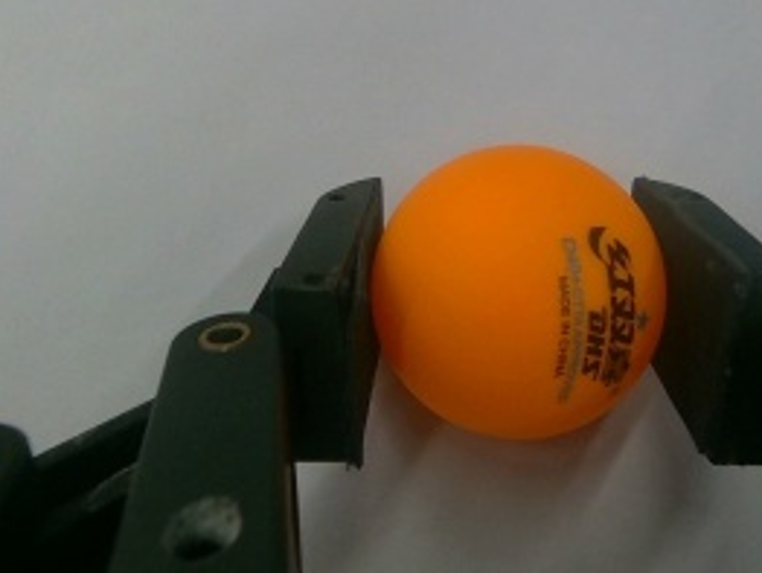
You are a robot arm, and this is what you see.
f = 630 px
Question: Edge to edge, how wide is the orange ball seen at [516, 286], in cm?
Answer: approximately 3.3 cm

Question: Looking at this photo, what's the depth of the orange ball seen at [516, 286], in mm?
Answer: approximately 63 mm

